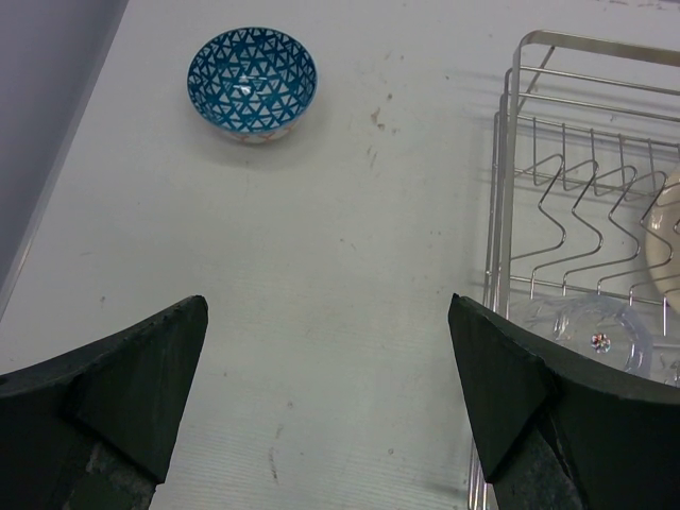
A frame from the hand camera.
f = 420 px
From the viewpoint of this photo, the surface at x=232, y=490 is 13 in away.
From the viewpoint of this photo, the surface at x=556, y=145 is 17 in away.
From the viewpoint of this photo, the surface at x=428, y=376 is 14 in away.
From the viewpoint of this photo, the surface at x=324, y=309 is 15 in away.
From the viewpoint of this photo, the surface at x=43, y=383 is 3 in away.
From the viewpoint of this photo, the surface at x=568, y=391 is 3 in away.
